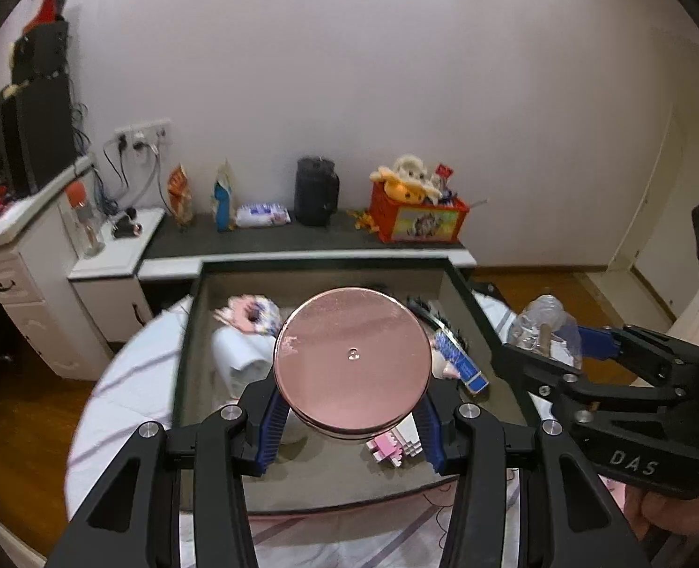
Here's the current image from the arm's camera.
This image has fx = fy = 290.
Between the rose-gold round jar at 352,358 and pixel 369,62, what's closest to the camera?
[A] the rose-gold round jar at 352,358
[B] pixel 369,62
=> A
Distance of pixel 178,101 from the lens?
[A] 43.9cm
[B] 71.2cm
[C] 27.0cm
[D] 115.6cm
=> B
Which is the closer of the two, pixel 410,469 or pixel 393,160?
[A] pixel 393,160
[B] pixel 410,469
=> B
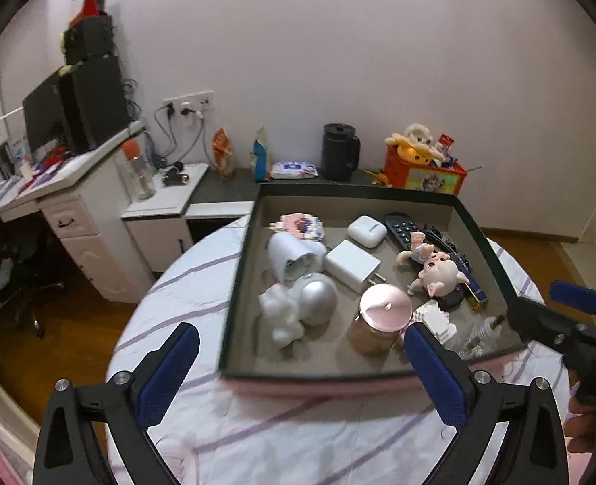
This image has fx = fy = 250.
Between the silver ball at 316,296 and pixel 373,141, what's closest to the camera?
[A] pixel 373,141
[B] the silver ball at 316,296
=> B
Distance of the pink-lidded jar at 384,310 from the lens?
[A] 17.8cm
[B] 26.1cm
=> A
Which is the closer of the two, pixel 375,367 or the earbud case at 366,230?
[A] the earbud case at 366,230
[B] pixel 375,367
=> B
